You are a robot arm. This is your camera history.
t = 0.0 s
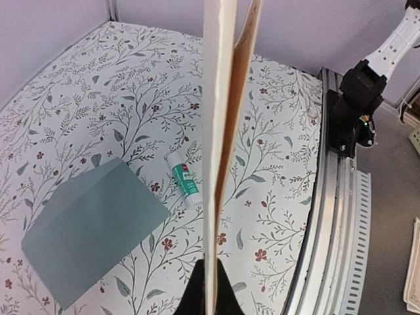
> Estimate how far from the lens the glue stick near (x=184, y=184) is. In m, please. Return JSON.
{"result_m": 0.315}
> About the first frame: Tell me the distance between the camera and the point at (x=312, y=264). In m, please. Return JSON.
{"result_m": 0.284}
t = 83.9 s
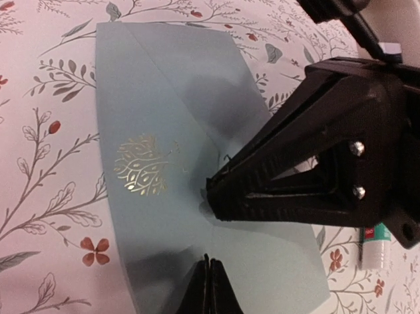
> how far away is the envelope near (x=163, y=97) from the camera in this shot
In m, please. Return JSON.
{"result_m": 0.127}
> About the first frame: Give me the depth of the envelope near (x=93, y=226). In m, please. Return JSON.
{"result_m": 0.286}
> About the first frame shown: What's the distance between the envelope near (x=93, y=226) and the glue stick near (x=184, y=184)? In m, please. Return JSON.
{"result_m": 0.151}
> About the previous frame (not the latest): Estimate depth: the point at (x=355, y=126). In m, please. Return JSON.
{"result_m": 0.411}
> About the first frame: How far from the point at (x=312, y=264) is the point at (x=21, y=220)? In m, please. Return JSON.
{"result_m": 0.467}
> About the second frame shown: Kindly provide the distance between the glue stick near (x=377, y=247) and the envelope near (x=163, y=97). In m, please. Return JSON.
{"result_m": 0.180}
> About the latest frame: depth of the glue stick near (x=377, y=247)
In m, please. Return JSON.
{"result_m": 0.127}
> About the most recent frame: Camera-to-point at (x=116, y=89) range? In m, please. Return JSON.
{"result_m": 0.118}
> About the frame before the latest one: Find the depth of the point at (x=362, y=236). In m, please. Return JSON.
{"result_m": 0.308}
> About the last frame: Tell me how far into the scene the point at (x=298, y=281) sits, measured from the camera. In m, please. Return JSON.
{"result_m": 0.112}
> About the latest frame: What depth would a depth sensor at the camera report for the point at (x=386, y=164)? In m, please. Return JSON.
{"result_m": 0.068}
